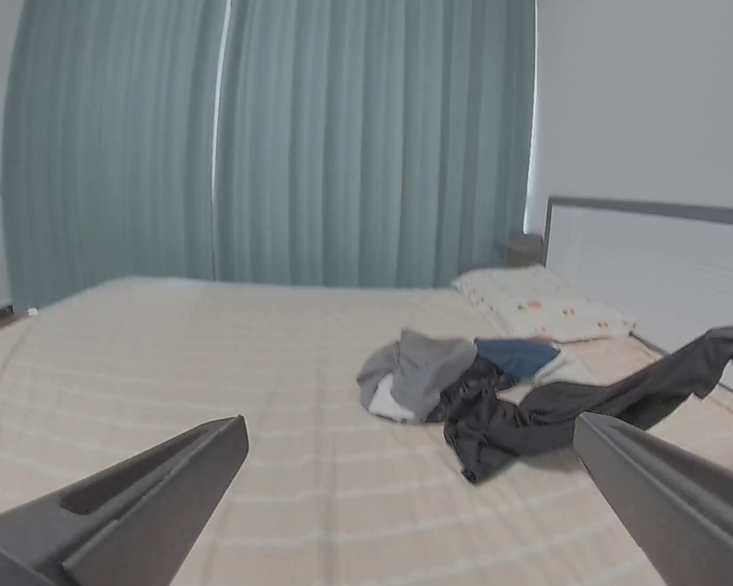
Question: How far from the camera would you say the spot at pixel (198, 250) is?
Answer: ~185.9cm

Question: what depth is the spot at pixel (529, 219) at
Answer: ~178.1cm

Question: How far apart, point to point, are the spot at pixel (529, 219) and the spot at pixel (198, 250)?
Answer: ~179.8cm

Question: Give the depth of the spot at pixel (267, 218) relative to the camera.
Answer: ~182.0cm

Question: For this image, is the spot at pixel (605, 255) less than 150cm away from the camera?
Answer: yes

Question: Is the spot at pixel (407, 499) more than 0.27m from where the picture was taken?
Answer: yes

